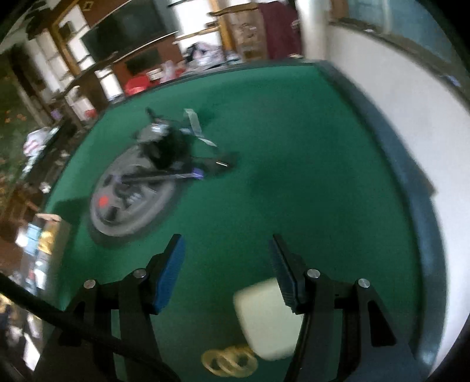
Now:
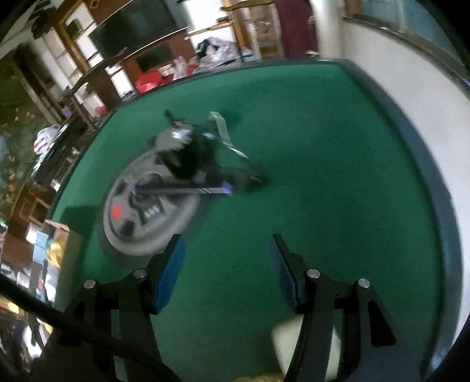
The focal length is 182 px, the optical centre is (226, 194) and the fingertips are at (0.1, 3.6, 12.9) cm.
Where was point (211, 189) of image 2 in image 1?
[185, 174]
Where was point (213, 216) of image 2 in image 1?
[187, 197]
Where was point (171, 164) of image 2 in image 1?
[152, 156]
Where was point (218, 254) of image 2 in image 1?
[193, 234]
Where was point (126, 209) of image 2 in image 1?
[111, 197]
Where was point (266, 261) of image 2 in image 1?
[239, 243]
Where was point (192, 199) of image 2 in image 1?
[169, 183]
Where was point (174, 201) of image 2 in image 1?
[153, 187]
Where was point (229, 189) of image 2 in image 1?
[201, 174]
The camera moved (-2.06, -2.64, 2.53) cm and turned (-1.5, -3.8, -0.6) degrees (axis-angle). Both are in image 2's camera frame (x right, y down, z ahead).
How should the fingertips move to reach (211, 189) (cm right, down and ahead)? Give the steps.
In image 1: (185, 174)
Lens distortion: small
Corrected for the turn = (185, 174) rotated by (1.5, 3.8, 0.6) degrees = (198, 169)
Shift in y = 169 − 189 = -20 px
Pixels from centre = 169 − 194 = -25 px
Depth = (focal length × move down − pixels from centre × move ahead) / shift = (182 × (-2.64) − (-25) × 2.53) / (-20) = (-480.48 − (-63.25)) / (-20) = -417.23 / (-20) = 20.9 cm
Right of the camera = (x − centre x) × depth / focal length = (211 − 226) × 20.9 / 182 = -1.7 cm
Down from the camera = (y − centre y) × depth / focal length = (189 − 194) × 20.9 / 182 = -0.6 cm
From the fingertips = (right, down, depth) − fingertips = (-1.7, -0.6, 20.9) − (0.1, 3.6, 12.9) = (-1.8, -4.2, 8.0) cm
Between the fingers? no
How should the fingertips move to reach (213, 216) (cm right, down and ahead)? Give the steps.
In image 1: (187, 197)
Lens distortion: small
Corrected for the turn = (187, 197) rotated by (1.5, 3.8, 0.6) degrees = (199, 192)
Shift in y = 192 − 216 = -24 px
Pixels from centre = 192 − 194 = -2 px
Depth = (focal length × move down − pixels from centre × move ahead) / shift = (182 × (-2.64) − (-2) × 2.53) / (-24) = (-480.48 − (-5.06)) / (-24) = -475.42 / (-24) = 19.8 cm
Right of the camera = (x − centre x) × depth / focal length = (213 − 226) × 19.8 / 182 = -1.4 cm
Down from the camera = (y − centre y) × depth / focal length = (216 − 194) × 19.8 / 182 = 2.4 cm
From the fingertips = (right, down, depth) − fingertips = (-1.4, 2.4, 19.8) − (0.1, 3.6, 12.9) = (-1.5, -1.2, 6.9) cm
Between the fingers? no
